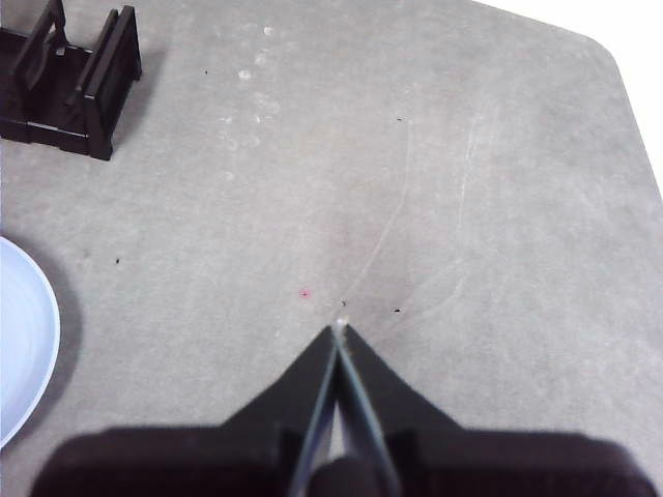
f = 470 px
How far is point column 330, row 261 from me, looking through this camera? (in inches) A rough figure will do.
18 in
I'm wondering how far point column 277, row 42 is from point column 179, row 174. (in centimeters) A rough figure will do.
23 cm
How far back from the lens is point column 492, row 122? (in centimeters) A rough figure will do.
61 cm
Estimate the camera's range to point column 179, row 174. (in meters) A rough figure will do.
0.44 m
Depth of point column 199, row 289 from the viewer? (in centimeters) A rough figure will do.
40 cm
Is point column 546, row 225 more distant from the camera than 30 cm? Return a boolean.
true
